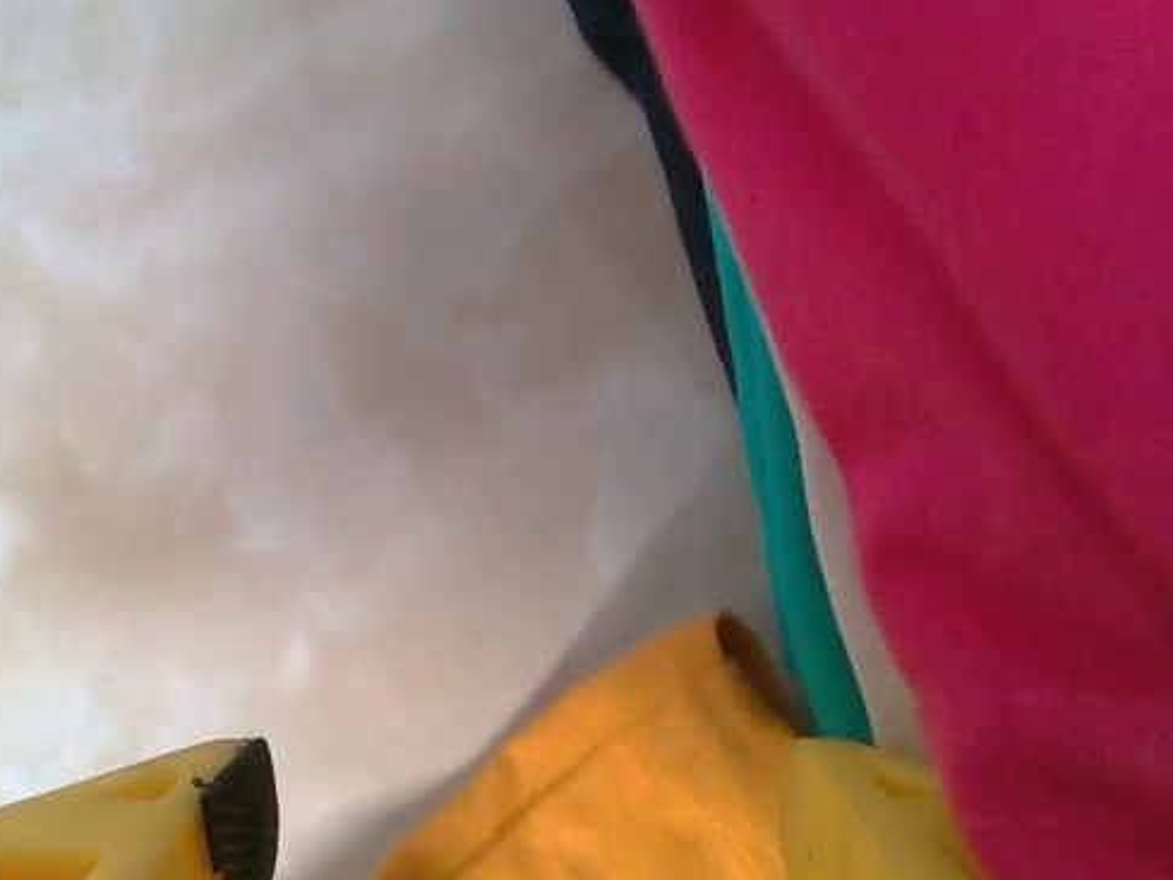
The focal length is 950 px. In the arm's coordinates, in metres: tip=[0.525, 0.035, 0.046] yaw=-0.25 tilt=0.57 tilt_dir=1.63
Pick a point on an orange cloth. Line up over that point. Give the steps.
Orange cloth: at (608, 862)
Where the gripper would land: (574, 713)
Error right in the picture ≈ 0.004 m
Error up in the picture ≈ -0.020 m
Picture right, in the arm's axes = (cos(yaw), sin(yaw)) = (cos(-0.25), sin(-0.25)) = (0.969, -0.247)
Picture up, in the arm's axes = (-sin(yaw), cos(yaw)) = (0.247, 0.969)
Move = error right × picture right + error up × picture up = 0.004 × (0.969, -0.247) + (-0.020) × (0.247, 0.969) = (-0.001, -0.020) m
Goal = tip + move = (0.525, 0.035) + (-0.001, -0.020) = (0.524, 0.015) m
Distance to move = √((-0.001)² + (-0.020)²) = 0.02002 m
Lined up already (within 0.02 m)? 0.02002 ≥ 0.02, so no
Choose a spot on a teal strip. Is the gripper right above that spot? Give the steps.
Teal strip: at (811, 636)
Where the gripper would land: (574, 713)
Error right in the picture ≈ 0.029 m
Error up in the picture ≈ 0.013 m
Picture right, in the arm's axes = (cos(yaw), sin(yaw)) = (cos(-0.25), sin(-0.25)) = (0.969, -0.247)
Picture up, in the arm's axes = (-sin(yaw), cos(yaw)) = (0.247, 0.969)
Move = error right × picture right + error up × picture up = 0.029 × (0.969, -0.247) + 0.013 × (0.247, 0.969) = (0.031, 0.005) m
Goal = tip + move = (0.525, 0.035) + (0.031, 0.005) = (0.556, 0.040) m
Distance to move = √(0.031² + 0.005²) = 0.031 m
Lined up (within 0.02 m)? 0.031 ≥ 0.02, so no
